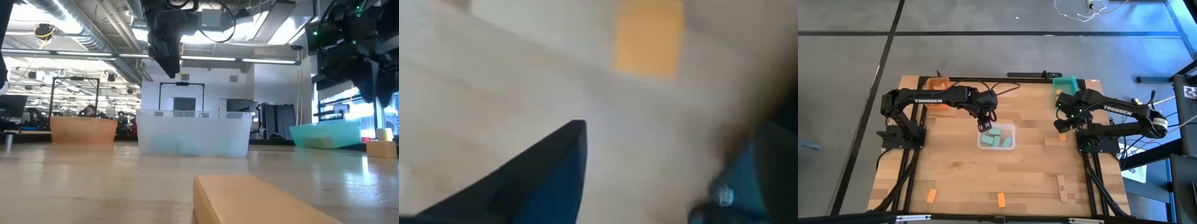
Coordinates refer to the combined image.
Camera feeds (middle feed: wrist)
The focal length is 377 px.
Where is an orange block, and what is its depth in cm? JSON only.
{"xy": [647, 35], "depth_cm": 17.3}
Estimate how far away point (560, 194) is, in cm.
7.7
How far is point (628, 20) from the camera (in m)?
0.171
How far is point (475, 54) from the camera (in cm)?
22.6
